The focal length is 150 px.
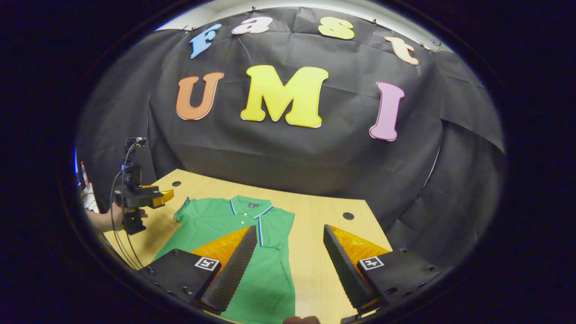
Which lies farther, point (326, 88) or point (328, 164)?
point (328, 164)

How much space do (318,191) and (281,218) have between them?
25.7 cm

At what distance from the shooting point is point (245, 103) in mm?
547

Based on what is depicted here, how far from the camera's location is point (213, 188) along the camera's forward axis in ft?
2.057

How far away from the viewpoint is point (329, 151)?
0.588 meters

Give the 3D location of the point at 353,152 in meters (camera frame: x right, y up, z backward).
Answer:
(0.281, 0.065, -0.574)

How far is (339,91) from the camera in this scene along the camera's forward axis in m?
0.483

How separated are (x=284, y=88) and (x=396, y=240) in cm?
114.2

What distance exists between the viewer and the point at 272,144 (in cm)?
60.3

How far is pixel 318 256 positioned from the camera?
351 millimetres

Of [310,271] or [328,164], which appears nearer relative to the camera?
[310,271]

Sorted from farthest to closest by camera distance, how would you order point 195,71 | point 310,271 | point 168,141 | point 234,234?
point 168,141, point 195,71, point 310,271, point 234,234

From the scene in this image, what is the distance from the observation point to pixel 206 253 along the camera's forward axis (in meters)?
0.078

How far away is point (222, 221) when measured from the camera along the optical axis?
1.447 feet

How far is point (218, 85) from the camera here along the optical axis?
0.515m

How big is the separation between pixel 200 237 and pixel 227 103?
61.7 cm

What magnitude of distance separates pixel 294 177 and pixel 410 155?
609 mm

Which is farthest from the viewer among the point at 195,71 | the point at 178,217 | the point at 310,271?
the point at 195,71

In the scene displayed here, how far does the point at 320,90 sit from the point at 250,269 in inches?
28.73

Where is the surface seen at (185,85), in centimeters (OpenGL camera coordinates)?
(-53.6, 47.2, -47.9)

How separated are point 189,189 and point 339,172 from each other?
722 mm

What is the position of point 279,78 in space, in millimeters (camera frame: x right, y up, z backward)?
(-39, 407, -491)
